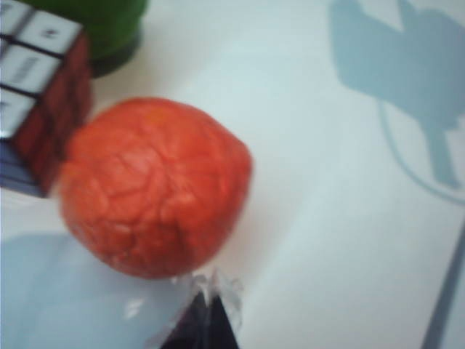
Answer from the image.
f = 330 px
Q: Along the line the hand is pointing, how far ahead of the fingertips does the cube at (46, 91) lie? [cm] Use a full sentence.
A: The gripper's remaining advance to be level with the cube at (46, 91) is 4.9 cm.
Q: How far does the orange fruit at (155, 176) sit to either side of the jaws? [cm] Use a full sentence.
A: The lateral offset of the orange fruit at (155, 176) from the gripper fingertips is 1.7 cm left.
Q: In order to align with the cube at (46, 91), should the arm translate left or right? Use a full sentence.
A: The cube at (46, 91) is positioned to the gripper's left.
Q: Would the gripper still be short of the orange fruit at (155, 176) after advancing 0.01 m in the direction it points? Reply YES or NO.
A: YES
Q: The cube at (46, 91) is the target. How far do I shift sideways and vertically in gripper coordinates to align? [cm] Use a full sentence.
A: Aligning the claw with the cube at (46, 91) in the gripper's own frame takes 5.8 cm left and 4.9 cm up.
